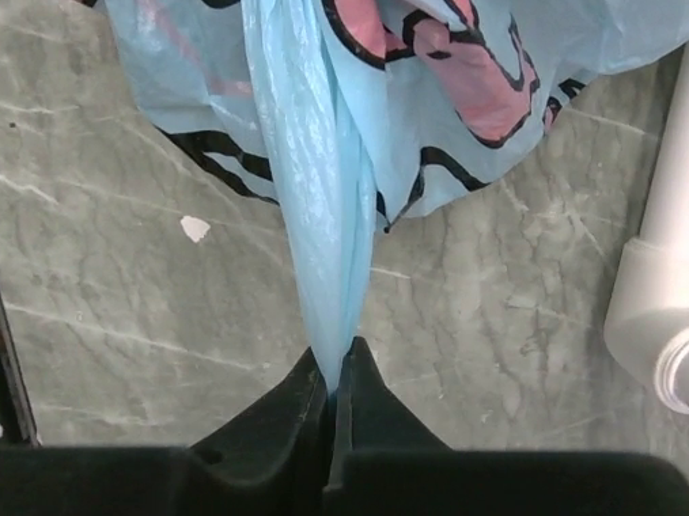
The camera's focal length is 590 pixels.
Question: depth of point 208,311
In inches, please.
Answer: 8.7 inches

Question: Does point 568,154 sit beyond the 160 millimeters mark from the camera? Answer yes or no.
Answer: yes

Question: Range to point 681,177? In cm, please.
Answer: 19.6 centimeters

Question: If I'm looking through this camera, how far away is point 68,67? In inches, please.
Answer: 7.7 inches

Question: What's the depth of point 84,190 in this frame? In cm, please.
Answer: 20.7 centimeters

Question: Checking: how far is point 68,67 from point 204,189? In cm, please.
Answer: 5.8 centimeters

